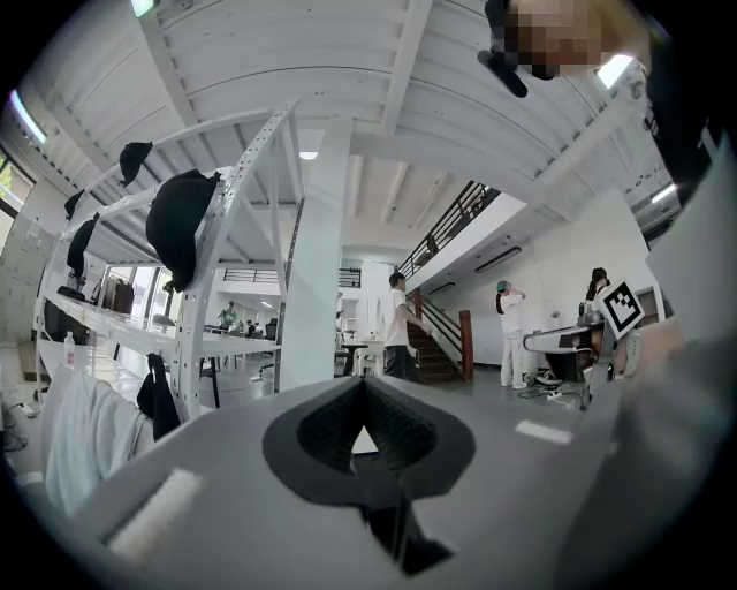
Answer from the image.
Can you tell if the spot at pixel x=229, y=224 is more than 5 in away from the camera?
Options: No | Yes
Yes
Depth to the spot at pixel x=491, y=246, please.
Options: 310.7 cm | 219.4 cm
310.7 cm
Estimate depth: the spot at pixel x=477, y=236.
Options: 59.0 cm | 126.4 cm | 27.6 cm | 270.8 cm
270.8 cm
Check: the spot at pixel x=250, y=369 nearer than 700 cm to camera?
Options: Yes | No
Yes
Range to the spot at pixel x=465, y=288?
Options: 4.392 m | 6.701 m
4.392 m
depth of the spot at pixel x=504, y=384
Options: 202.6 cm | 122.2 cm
202.6 cm
